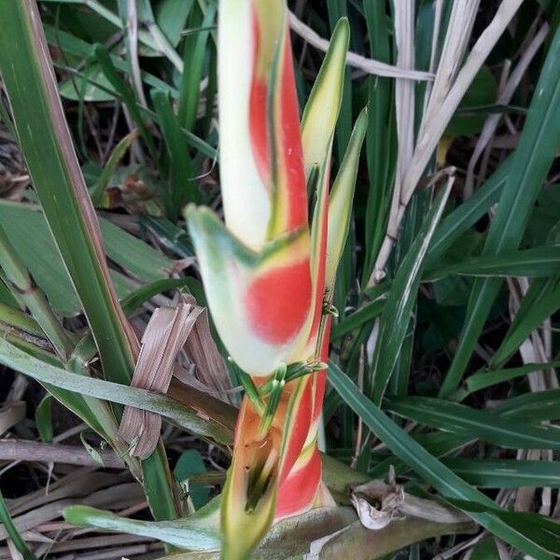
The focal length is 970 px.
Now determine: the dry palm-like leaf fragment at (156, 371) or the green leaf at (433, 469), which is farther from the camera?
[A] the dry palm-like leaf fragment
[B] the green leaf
[B]
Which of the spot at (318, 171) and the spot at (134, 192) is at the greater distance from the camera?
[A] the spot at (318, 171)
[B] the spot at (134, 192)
[B]
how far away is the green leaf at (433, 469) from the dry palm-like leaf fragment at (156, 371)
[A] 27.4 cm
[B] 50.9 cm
[A]
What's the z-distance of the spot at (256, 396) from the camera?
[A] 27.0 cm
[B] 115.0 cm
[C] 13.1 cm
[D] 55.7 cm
[D]
